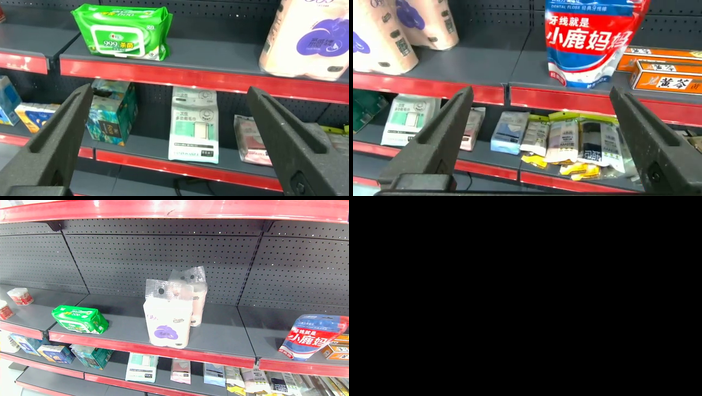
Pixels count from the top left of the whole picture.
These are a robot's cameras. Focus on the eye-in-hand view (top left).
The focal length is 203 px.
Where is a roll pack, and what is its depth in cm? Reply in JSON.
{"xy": [306, 33], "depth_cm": 34.9}
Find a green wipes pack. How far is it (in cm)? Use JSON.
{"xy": [123, 32], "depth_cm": 39.7}
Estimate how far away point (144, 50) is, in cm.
42.2
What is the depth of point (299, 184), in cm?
8.1
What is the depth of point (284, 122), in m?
0.096
